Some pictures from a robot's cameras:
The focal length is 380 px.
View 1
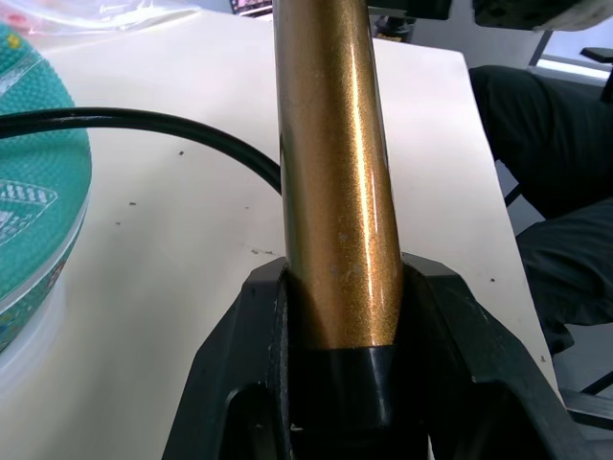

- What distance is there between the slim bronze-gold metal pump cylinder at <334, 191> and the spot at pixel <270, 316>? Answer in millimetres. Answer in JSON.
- {"answer_mm": 29}
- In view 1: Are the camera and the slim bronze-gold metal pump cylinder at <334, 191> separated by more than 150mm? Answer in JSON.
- {"answer": false}
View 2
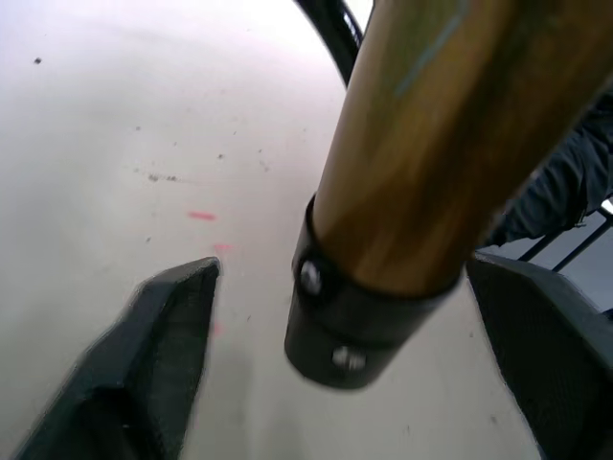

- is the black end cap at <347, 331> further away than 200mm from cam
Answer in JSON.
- {"answer": false}
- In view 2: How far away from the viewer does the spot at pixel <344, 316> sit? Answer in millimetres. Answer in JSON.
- {"answer_mm": 80}
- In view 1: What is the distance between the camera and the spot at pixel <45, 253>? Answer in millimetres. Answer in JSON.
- {"answer_mm": 118}
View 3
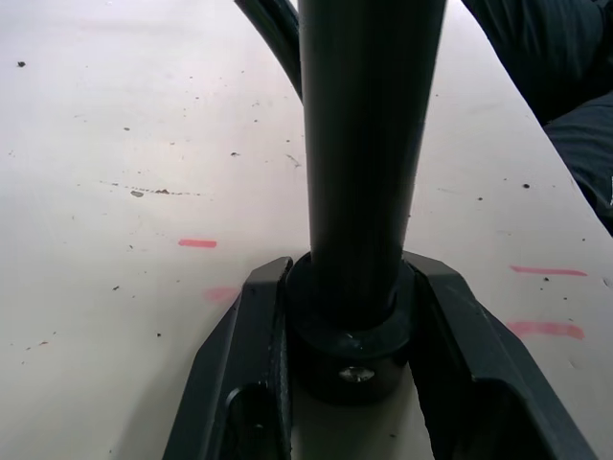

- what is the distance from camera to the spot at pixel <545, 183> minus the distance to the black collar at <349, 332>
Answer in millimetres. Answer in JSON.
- {"answer_mm": 71}
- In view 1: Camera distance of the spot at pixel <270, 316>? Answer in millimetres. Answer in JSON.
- {"answer_mm": 66}
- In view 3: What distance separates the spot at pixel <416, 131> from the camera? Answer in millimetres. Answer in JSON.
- {"answer_mm": 54}
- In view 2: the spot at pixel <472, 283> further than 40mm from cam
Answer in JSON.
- {"answer": true}
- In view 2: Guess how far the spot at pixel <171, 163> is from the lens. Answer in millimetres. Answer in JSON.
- {"answer_mm": 175}
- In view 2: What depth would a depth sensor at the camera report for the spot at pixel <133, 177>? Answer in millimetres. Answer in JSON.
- {"answer_mm": 164}
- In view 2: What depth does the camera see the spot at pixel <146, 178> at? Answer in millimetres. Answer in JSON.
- {"answer_mm": 165}
